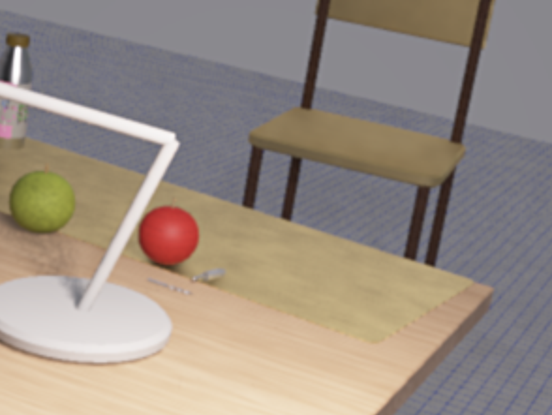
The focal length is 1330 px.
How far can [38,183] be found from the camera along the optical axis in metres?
1.366

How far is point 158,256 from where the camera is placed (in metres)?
1.346

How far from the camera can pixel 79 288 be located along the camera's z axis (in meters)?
1.213

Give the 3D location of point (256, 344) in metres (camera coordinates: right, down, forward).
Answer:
(-0.018, 0.124, 1.204)

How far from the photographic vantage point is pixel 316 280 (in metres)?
1.401

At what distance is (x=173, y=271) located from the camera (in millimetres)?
1353

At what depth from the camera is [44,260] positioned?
4.335 ft

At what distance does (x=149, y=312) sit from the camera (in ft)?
3.885

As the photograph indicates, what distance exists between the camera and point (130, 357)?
110.9cm

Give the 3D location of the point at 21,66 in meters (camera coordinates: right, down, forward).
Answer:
(-0.320, -0.177, 1.666)

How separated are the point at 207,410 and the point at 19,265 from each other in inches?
12.87

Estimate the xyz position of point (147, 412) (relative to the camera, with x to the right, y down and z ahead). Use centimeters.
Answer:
(-10.0, 15.9, 103.2)

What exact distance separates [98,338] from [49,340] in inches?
1.66

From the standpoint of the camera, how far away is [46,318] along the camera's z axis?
3.710ft
